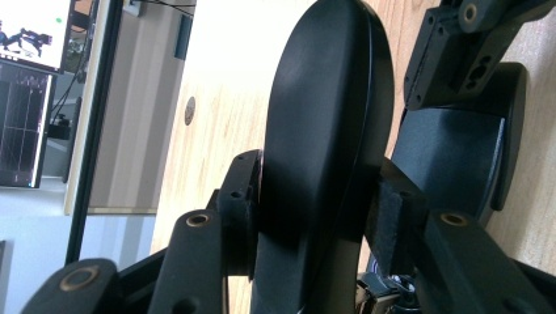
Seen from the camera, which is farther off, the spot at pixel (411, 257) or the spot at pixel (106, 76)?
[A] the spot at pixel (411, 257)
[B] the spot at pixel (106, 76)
B
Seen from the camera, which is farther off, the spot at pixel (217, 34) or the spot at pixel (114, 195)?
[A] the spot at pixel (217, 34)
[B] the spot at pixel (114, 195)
B
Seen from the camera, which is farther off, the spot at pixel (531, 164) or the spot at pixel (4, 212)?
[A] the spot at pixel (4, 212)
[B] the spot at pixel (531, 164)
A
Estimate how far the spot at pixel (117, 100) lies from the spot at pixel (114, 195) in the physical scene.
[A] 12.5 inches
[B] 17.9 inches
B
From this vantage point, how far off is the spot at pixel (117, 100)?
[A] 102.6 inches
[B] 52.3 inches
B
